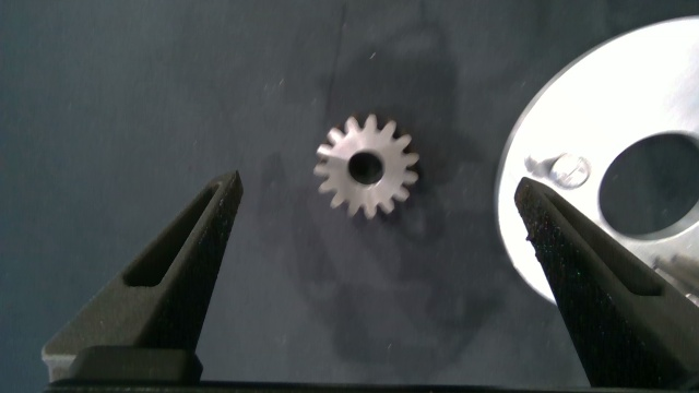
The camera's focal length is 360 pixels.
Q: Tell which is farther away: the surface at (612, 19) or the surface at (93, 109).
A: the surface at (93, 109)
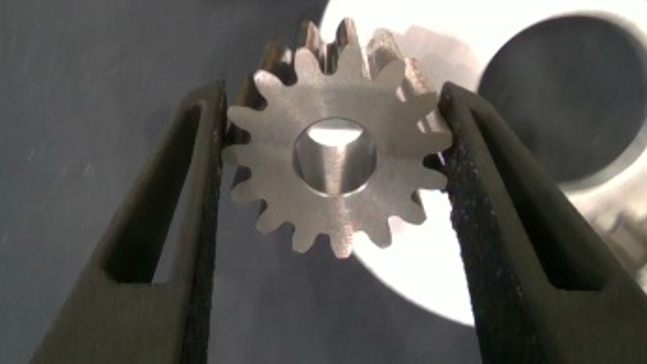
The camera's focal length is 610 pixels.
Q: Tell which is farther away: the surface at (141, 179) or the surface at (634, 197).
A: the surface at (634, 197)
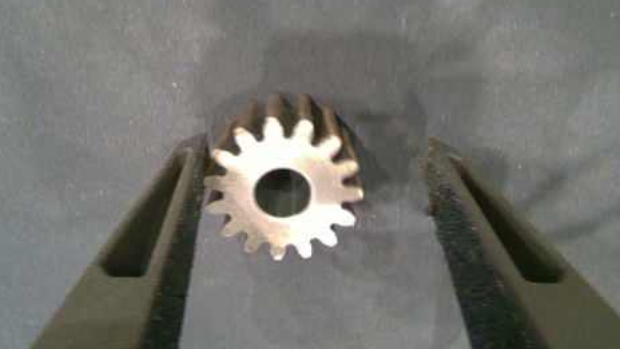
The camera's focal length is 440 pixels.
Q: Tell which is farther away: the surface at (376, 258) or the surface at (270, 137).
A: the surface at (376, 258)
